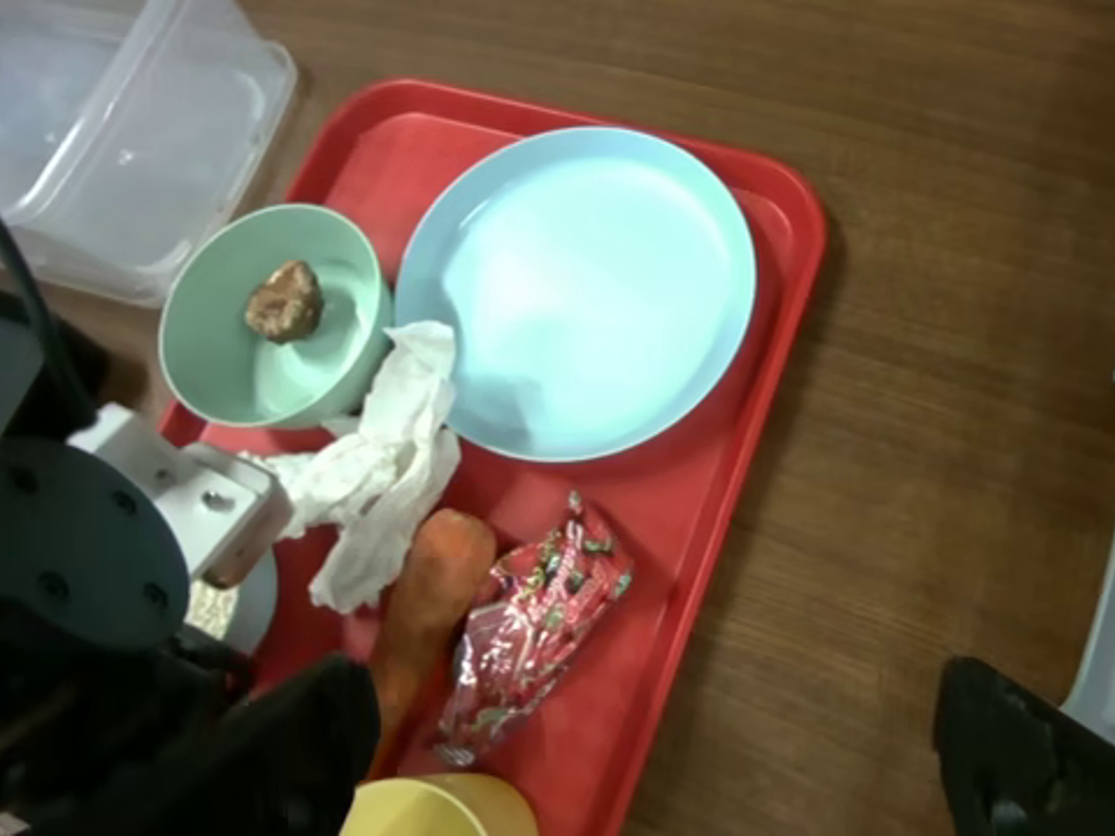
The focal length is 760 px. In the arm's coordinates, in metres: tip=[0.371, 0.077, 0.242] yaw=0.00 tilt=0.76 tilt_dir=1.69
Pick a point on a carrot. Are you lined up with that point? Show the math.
Carrot: pixel (454, 549)
Spot straight below the gripper: (716, 674)
Offset right in the image ≈ -0.112 m
Offset up in the image ≈ 0.051 m
Image right, in the arm's axes = (cos(yaw), sin(yaw)) = (cos(0.00), sin(0.00)) = (1.000, 0.000)
Image up, in the arm's axes = (-sin(yaw), cos(yaw)) = (0.000, 1.000)
Move = offset right · image right + offset up · image up = -0.112 · (1.000, 0.000) + 0.051 · (0.000, 1.000) = (-0.112, 0.051) m
Goal = tip + move = (0.371, 0.077) + (-0.112, 0.051) = (0.259, 0.128) m
Distance to move = √((-0.112)² + 0.051²) = 0.123 m
Lined up (within 0.02 m)? 0.123 ≥ 0.02, so no
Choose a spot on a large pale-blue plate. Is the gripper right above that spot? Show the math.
Large pale-blue plate: pixel (581, 254)
Spot straight below the gripper: (716, 674)
Offset right in the image ≈ -0.066 m
Offset up in the image ≈ 0.211 m
Image right, in the arm's axes = (cos(yaw), sin(yaw)) = (cos(0.00), sin(0.00)) = (1.000, 0.000)
Image up, in the arm's axes = (-sin(yaw), cos(yaw)) = (0.000, 1.000)
Move = offset right · image right + offset up · image up = -0.066 · (1.000, 0.000) + 0.211 · (0.000, 1.000) = (-0.066, 0.211) m
Goal = tip + move = (0.371, 0.077) + (-0.066, 0.211) = (0.305, 0.288) m
Distance to move = √((-0.066)² + 0.211²) = 0.221 m
Lined up (within 0.02 m)? 0.221 ≥ 0.02, so no
